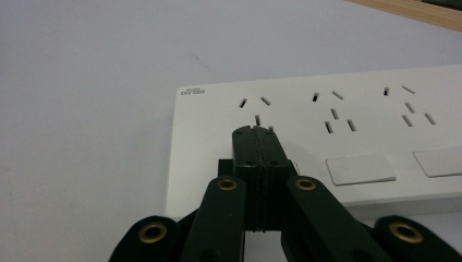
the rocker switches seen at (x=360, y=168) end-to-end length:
29 millimetres
